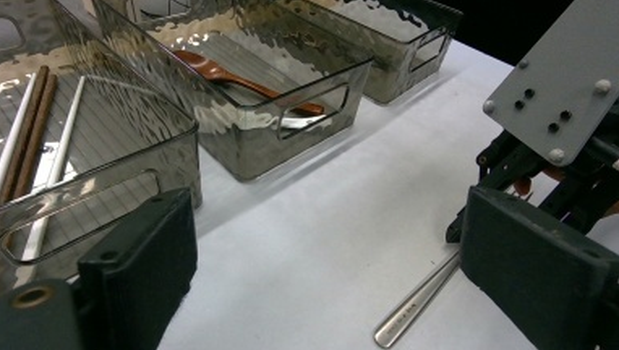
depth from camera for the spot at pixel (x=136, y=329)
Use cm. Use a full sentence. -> The camera sees the spot at pixel (x=136, y=329) at a depth of 6.8 cm.
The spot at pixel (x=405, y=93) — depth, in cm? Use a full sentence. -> Looking through the camera, the spot at pixel (x=405, y=93) is about 43.9 cm away.
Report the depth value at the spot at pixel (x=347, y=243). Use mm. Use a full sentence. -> Relative to the camera, the spot at pixel (x=347, y=243) sits at a depth of 267 mm.
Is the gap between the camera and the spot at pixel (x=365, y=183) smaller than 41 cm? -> Yes
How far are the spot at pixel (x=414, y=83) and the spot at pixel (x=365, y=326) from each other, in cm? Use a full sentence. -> The distance separating the spot at pixel (x=414, y=83) and the spot at pixel (x=365, y=326) is roughly 32.0 cm.
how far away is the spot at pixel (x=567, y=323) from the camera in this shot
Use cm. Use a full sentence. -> Measured from the camera, the spot at pixel (x=567, y=323) is 6.6 cm away.
